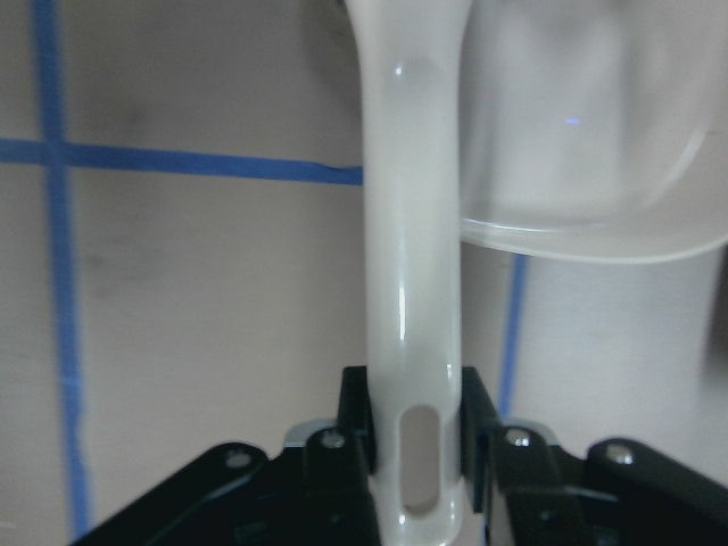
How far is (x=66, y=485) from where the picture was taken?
10.17 inches

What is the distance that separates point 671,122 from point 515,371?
0.545ft

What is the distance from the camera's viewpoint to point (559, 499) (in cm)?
8.8

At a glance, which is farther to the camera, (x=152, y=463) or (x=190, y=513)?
(x=152, y=463)

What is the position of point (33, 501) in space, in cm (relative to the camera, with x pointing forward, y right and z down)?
(25.5, -16.4, 11.1)

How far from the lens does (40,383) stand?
245mm

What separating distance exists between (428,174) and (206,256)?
153 millimetres

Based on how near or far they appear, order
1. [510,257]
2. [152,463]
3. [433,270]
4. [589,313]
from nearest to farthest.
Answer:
[433,270], [152,463], [510,257], [589,313]

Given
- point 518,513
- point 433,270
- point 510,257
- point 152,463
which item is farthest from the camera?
point 510,257

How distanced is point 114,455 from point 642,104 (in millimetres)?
329

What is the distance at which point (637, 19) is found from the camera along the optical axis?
0.274 meters

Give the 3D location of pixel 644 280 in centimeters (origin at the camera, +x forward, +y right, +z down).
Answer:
(34.0, 17.4, 0.6)

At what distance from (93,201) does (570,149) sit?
0.237 metres

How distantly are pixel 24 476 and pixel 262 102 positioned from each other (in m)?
0.210

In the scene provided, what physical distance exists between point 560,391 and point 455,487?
0.722 ft

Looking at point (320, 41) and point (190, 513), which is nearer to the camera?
point (190, 513)

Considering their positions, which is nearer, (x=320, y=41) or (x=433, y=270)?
(x=433, y=270)

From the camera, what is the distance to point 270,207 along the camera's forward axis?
0.850 feet

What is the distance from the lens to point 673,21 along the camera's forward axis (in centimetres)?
27.9

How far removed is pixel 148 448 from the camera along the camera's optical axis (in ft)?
0.875

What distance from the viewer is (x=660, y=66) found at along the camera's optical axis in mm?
284

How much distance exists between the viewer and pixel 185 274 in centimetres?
25.4

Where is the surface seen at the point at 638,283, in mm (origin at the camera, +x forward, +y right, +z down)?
(339, 169, 8)
